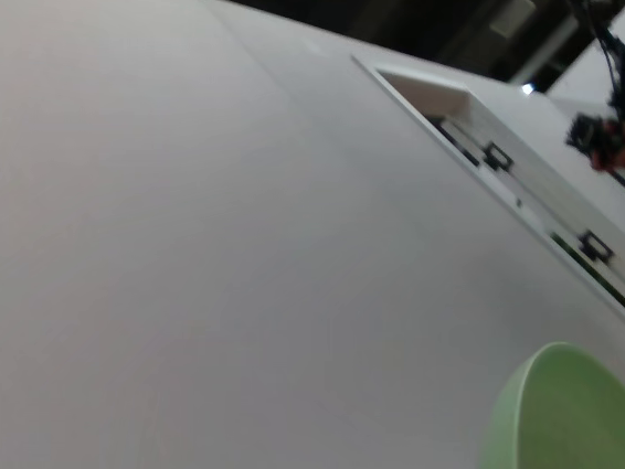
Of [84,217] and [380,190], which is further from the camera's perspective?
[380,190]

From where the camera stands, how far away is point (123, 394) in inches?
21.30

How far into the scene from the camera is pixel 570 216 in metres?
2.19

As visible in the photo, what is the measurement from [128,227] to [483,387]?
19.29 inches

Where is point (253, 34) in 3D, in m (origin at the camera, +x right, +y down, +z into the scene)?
(-0.118, -0.399, 1.344)

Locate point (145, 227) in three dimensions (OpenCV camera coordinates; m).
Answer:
(-0.176, -0.007, 0.707)

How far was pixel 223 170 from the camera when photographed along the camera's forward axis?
88.5 centimetres

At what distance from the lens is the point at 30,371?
49.3 cm

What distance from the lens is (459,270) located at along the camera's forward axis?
109.9 cm

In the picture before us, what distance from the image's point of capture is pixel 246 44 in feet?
4.22

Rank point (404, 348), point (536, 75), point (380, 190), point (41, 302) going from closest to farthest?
1. point (41, 302)
2. point (404, 348)
3. point (380, 190)
4. point (536, 75)

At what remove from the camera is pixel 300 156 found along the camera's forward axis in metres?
1.06

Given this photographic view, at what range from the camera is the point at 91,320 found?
1.866ft

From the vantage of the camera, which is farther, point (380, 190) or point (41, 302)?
point (380, 190)

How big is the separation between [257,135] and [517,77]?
5.06 metres

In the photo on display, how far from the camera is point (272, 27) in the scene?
1.45m

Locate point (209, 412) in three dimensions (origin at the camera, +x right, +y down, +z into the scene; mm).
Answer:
(-89, 154, 584)

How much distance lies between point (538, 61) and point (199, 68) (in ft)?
16.45

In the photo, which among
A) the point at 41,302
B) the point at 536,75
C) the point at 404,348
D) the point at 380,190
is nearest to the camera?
the point at 41,302

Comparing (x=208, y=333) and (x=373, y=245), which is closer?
(x=208, y=333)

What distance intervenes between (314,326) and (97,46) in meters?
0.50

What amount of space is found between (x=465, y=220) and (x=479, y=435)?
0.57m

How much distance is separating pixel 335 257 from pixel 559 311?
1.805ft
